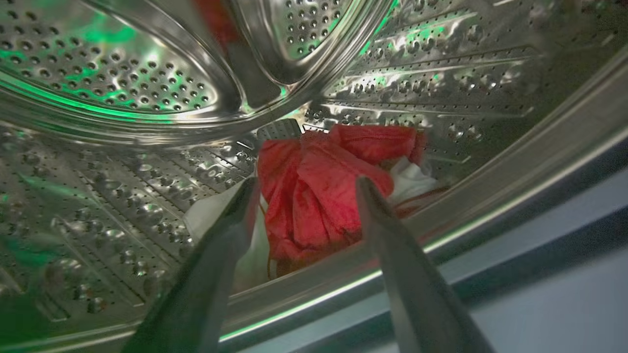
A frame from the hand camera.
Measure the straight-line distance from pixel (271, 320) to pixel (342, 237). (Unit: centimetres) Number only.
7.5
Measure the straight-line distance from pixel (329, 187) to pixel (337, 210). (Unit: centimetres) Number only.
2.0
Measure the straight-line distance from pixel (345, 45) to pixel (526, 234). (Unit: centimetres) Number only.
31.2
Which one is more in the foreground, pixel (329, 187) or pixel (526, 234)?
pixel (526, 234)
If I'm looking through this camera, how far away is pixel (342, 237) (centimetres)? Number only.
18.9
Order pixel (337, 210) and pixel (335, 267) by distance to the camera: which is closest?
pixel (335, 267)
